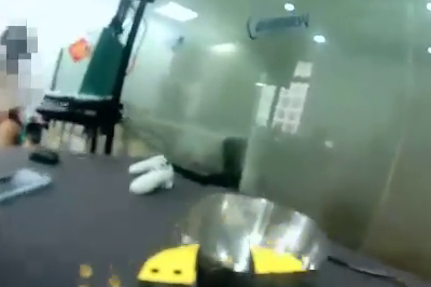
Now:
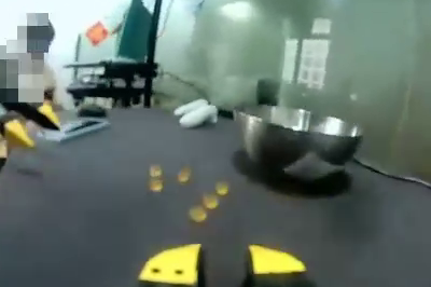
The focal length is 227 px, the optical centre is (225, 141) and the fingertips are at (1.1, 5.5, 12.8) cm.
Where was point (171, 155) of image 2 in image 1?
[116, 229]
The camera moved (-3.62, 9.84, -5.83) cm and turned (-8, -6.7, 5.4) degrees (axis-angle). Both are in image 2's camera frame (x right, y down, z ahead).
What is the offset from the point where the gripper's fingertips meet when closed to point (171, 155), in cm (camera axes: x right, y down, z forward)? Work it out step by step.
Same point in image 1: (116, 229)
Lens distortion: too large to triangulate
Estimated depth ≈ 36.5 cm
Right of the camera ≈ -8.8 cm
Down from the camera ≈ 2.4 cm
Offset = (right, down, depth) − fingertips = (-8.8, 2.4, 36.5) − (1.1, 5.5, 12.8) = (-9.9, -3.1, 23.7) cm
Would closing now pinch that exact spot? no
